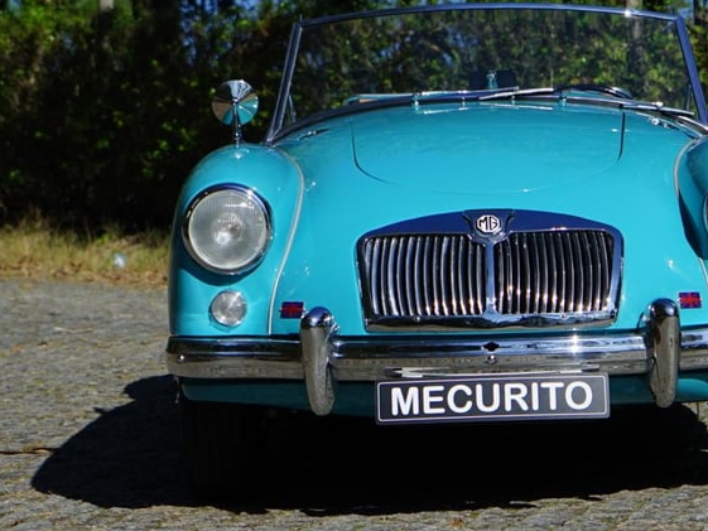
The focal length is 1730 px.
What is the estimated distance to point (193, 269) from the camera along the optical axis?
17.3 ft

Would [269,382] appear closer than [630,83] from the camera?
Yes

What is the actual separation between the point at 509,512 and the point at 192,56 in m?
9.90

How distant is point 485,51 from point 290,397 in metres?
2.09

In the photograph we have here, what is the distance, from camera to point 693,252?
5.13 metres

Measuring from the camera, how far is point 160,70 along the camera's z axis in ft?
47.7

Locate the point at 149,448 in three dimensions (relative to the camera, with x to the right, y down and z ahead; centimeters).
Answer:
(-77, 69, 658)

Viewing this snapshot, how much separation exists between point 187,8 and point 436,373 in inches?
423

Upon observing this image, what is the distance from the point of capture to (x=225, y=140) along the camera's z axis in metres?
14.6

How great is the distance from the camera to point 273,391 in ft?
16.8

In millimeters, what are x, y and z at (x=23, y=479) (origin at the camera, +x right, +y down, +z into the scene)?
(-1130, 733, 6029)

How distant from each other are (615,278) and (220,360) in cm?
118

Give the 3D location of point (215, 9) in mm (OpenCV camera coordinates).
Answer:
(-1236, -2283, 15402)

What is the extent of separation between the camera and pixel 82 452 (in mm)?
6549

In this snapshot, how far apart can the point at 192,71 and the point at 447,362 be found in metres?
9.90

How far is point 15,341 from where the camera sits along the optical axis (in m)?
9.90

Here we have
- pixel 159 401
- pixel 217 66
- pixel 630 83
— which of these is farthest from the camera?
pixel 217 66

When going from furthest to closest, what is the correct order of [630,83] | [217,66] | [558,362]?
[217,66], [630,83], [558,362]

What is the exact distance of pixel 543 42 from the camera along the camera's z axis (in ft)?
21.7

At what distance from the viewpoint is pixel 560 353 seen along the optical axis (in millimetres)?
4905

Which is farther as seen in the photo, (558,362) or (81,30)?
(81,30)

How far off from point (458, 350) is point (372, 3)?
32.7 ft
